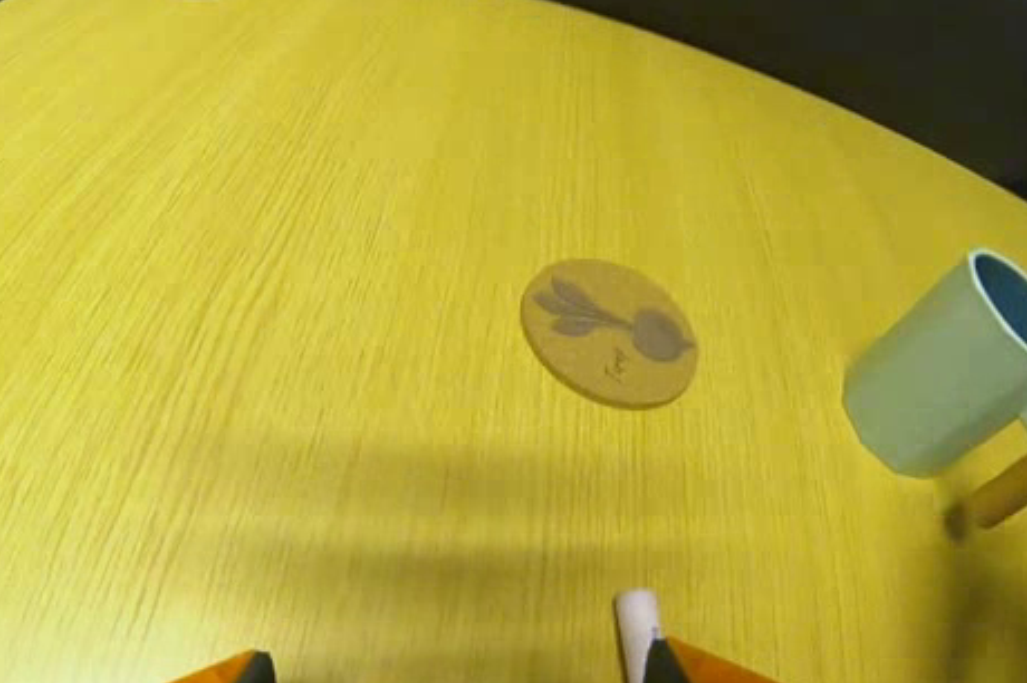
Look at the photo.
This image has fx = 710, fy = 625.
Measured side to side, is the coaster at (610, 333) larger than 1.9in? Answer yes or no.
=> Yes
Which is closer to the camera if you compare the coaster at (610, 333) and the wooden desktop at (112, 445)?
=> The wooden desktop
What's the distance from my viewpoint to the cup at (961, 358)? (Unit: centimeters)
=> 23.8cm
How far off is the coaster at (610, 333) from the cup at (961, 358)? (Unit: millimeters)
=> 147mm
